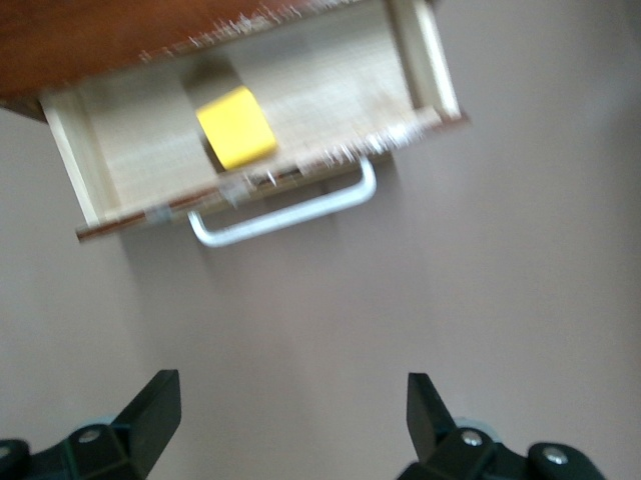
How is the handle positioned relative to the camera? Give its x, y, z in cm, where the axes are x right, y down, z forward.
[1.4, -3.6, 33.9]
